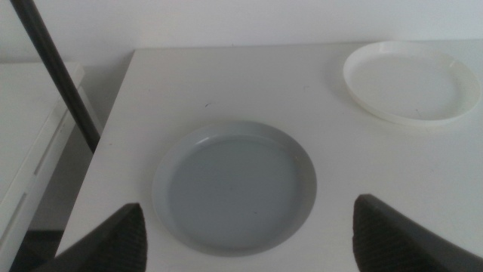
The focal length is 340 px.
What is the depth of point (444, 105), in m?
0.496
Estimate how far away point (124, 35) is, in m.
0.601
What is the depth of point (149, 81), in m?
0.564
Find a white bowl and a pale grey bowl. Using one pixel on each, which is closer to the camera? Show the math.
White bowl: pixel (411, 81), depth ≈ 53.3 cm
Pale grey bowl: pixel (235, 187), depth ≈ 41.1 cm
Comparison: 41.1 < 53.3
Closer to the camera: pale grey bowl
